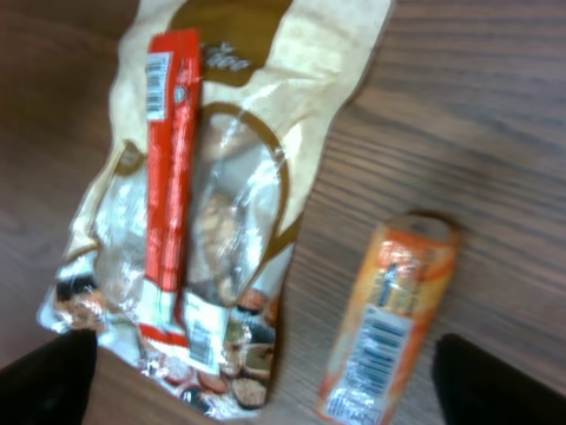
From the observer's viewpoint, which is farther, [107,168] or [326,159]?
[107,168]

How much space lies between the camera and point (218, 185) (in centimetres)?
18.4

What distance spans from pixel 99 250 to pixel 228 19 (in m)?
0.150

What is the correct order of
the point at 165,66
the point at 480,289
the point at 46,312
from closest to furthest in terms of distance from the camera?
1. the point at 480,289
2. the point at 165,66
3. the point at 46,312

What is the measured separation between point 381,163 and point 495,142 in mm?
45

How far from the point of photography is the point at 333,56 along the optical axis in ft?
0.546

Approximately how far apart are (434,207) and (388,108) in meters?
0.048

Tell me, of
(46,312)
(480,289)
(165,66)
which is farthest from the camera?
(46,312)

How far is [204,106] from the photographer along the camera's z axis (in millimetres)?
178

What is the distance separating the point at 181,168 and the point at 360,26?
0.103 metres

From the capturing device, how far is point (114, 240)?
21.9 centimetres

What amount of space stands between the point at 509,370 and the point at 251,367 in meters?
0.138

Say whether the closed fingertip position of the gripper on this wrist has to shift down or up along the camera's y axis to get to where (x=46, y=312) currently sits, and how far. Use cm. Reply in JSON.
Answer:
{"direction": "down", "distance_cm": 2.7}

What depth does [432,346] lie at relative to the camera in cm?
16.8

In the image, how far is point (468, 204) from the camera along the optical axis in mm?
159

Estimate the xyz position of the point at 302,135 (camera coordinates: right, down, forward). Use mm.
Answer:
(9, -36, 179)

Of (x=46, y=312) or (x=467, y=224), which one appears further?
(x=46, y=312)

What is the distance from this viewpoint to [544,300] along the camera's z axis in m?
0.150

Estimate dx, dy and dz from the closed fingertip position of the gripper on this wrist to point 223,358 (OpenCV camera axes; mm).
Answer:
(-25, 38, 94)

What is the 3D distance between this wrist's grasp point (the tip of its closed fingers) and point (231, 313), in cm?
9.6

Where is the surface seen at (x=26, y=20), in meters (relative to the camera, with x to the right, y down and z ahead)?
(-0.203, -0.152, 0.291)

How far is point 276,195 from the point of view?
0.184 meters

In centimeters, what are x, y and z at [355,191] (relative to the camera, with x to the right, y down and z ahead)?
(3.4, -1.0, 18.0)

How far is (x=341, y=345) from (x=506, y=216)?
84 mm

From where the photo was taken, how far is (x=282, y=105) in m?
0.172

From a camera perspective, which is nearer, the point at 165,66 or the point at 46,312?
the point at 165,66

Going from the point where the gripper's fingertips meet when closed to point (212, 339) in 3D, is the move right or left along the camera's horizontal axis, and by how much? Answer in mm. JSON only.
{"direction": "left", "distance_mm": 31}
